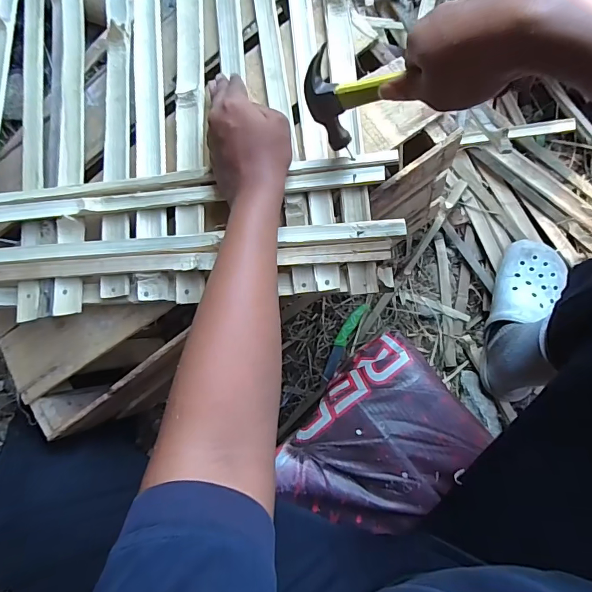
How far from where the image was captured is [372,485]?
53.3 cm

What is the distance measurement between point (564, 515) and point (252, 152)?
1.403 ft

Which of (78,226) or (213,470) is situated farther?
(78,226)

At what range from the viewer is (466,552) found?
1.353 ft

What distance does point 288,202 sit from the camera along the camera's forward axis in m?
0.45

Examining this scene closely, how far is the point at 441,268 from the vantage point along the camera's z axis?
787 mm

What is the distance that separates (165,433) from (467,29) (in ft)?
1.05

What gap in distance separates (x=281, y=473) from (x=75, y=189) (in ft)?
1.40

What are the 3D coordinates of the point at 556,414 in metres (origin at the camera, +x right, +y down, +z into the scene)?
(0.250, 0.112, 0.406)

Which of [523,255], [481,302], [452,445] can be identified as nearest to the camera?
[452,445]

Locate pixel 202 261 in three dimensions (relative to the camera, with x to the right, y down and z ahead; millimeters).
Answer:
(-97, -39, 445)

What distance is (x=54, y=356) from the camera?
0.53m

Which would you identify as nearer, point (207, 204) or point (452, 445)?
point (207, 204)

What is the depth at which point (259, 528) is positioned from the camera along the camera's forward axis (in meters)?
0.27

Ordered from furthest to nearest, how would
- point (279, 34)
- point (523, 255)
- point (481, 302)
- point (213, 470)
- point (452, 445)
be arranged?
point (481, 302)
point (523, 255)
point (452, 445)
point (279, 34)
point (213, 470)

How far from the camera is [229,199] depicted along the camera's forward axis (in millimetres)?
430

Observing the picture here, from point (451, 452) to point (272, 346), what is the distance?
0.984ft

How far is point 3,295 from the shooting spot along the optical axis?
19.79 inches

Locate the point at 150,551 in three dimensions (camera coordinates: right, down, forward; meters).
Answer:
(-0.077, 0.135, 0.240)

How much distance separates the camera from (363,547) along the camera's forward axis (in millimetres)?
456

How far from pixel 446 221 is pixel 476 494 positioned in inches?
19.01

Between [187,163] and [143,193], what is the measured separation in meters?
0.06

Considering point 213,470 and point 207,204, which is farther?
point 207,204
